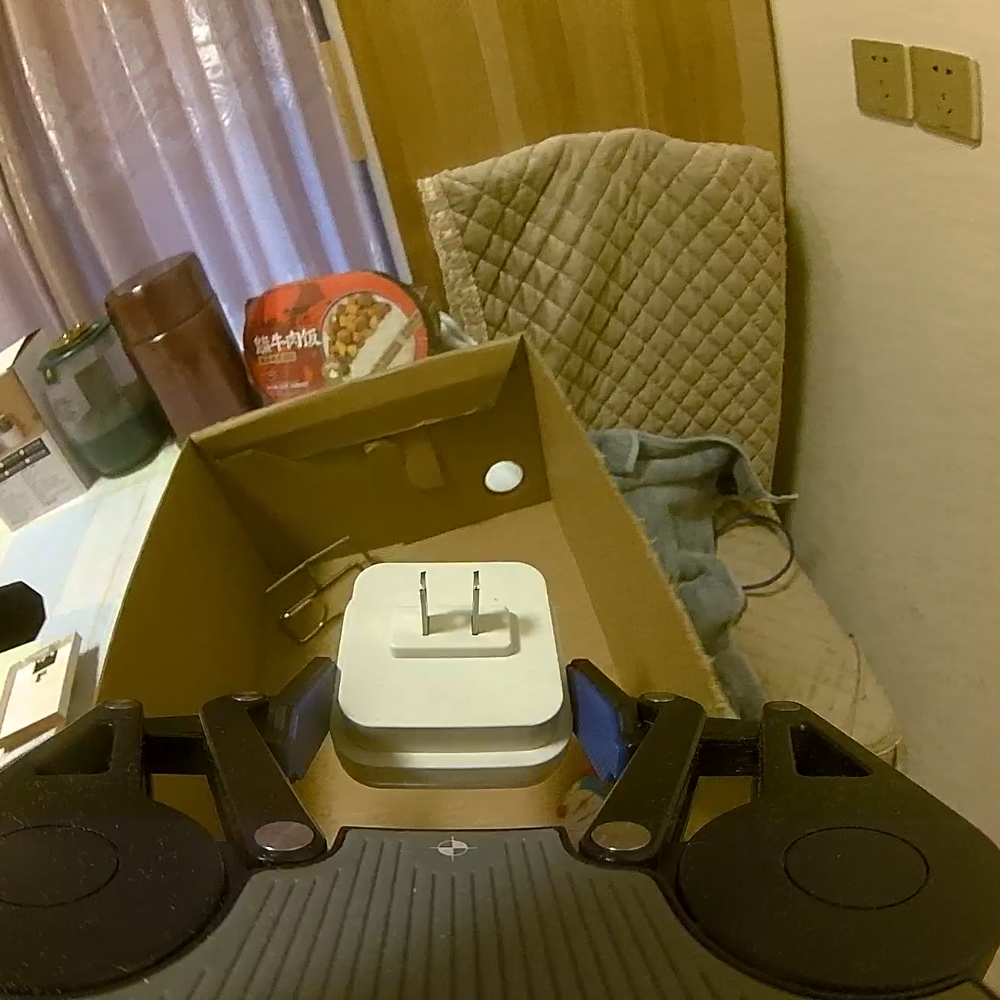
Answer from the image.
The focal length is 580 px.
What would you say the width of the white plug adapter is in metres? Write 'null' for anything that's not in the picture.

0.049

